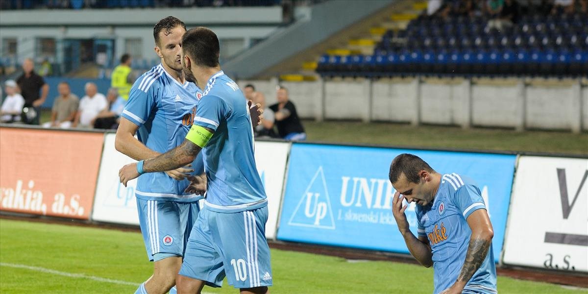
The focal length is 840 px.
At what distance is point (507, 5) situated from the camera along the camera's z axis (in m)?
27.1

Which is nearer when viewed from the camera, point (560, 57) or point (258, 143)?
point (258, 143)

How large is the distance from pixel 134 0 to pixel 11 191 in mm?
27875

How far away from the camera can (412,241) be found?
5262 mm

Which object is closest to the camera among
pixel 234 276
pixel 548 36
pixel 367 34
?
pixel 234 276

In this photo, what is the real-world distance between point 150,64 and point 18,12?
34.9ft

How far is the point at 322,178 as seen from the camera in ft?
37.7

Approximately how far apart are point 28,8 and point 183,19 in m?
10.4

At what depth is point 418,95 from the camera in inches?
993

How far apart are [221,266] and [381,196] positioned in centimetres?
574

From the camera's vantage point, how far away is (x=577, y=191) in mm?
9734

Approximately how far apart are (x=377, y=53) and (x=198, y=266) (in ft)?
77.6

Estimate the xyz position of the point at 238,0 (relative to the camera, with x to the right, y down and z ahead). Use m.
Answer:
(-2.43, -6.46, 37.06)

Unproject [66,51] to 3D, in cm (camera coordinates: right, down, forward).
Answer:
(-1069, -449, 3962)

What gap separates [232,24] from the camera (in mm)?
37469

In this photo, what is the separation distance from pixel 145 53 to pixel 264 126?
24.0 meters

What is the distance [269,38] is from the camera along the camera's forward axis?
1296 inches

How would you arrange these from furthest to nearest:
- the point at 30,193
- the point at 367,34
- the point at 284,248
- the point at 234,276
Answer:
the point at 367,34 → the point at 30,193 → the point at 284,248 → the point at 234,276

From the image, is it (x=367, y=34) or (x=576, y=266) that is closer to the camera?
(x=576, y=266)

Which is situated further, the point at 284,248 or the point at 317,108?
the point at 317,108

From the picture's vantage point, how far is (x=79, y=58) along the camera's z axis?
3991 centimetres

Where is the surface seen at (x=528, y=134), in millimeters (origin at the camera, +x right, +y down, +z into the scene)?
(6208, -331, 22281)

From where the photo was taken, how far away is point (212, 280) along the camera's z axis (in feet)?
17.7
